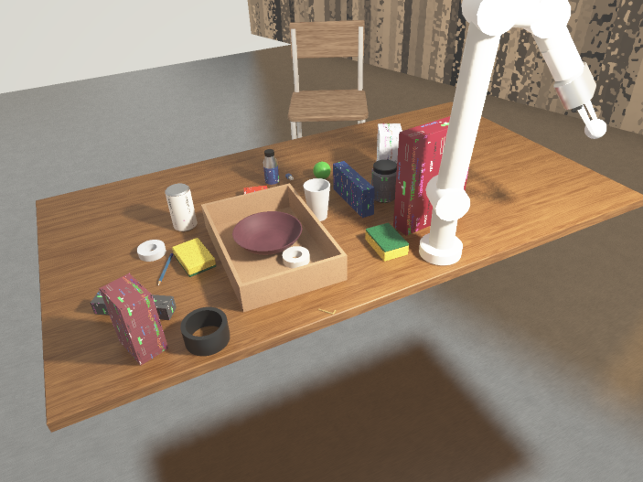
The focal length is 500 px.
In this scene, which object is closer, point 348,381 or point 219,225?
point 219,225

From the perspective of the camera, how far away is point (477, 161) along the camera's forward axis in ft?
5.513

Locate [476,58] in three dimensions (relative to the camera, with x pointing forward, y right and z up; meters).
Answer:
(0.972, 0.299, 0.352)

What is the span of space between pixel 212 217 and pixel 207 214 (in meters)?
0.067

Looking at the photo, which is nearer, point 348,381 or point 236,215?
point 236,215

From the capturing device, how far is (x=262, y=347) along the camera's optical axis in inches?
41.83

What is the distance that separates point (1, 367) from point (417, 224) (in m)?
1.714

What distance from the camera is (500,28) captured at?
0.926 m

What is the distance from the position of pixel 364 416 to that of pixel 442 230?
0.824 meters

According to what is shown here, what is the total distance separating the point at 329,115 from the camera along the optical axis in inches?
106.47

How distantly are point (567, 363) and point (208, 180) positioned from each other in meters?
1.464

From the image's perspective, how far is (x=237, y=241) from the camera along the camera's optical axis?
128.3 centimetres

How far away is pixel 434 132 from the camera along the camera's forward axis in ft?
3.980

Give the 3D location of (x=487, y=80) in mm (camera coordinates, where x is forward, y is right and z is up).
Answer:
(1000, 329, 319)

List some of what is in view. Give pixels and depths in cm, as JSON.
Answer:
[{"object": "jar", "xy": [384, 180], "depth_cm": 143.7}, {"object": "sponge", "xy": [387, 241], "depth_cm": 127.1}]

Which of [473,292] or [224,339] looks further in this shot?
[473,292]

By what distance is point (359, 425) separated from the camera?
1.691 metres

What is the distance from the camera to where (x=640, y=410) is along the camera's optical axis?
67.24 inches
